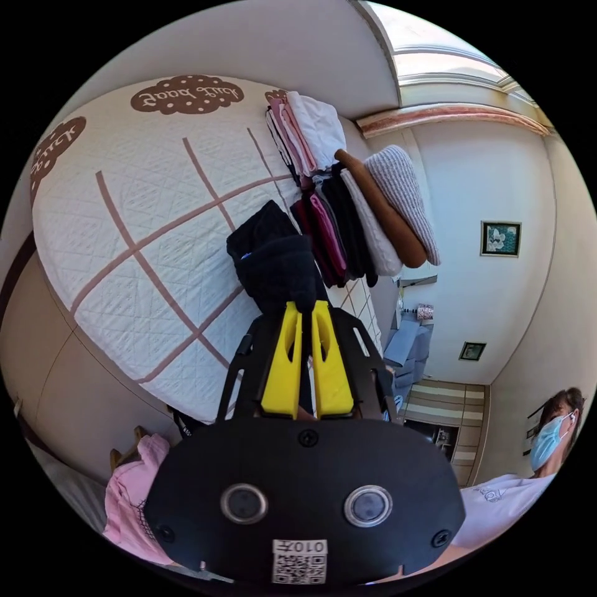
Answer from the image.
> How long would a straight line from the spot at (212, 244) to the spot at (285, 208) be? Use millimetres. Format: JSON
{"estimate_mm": 310}
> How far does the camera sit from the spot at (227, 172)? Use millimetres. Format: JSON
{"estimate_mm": 379}
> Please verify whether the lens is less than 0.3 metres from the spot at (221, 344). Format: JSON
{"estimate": false}
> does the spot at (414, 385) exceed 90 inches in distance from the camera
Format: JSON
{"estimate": true}
